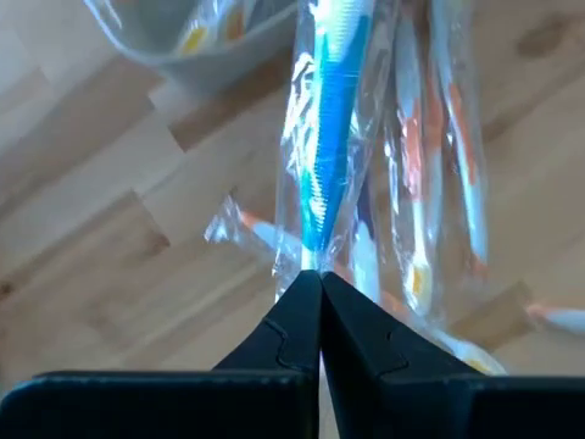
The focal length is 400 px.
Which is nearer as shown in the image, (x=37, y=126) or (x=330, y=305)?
(x=330, y=305)

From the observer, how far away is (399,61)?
0.237 m

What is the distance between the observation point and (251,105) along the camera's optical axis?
244 mm

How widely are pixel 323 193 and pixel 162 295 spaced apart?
0.594 ft

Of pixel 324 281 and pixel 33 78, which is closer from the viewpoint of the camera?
pixel 324 281

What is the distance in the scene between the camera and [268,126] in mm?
244

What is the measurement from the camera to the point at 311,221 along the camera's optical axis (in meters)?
0.101

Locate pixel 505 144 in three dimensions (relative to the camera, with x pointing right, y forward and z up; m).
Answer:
(0.130, 0.246, 0.046)

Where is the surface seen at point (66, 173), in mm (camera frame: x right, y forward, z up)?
(-144, 245, 29)

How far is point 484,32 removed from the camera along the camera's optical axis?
244 mm

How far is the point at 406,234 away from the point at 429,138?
0.192 feet

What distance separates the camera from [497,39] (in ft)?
0.801

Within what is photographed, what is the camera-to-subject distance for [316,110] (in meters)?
0.099

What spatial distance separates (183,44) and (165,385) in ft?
0.674

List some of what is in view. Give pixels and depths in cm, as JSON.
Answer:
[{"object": "blue toothbrush", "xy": [327, 146], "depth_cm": 9.9}]

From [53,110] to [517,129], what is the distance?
0.290m

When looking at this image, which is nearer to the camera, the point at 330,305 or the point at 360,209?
the point at 330,305

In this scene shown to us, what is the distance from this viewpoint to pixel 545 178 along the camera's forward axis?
24.6 centimetres
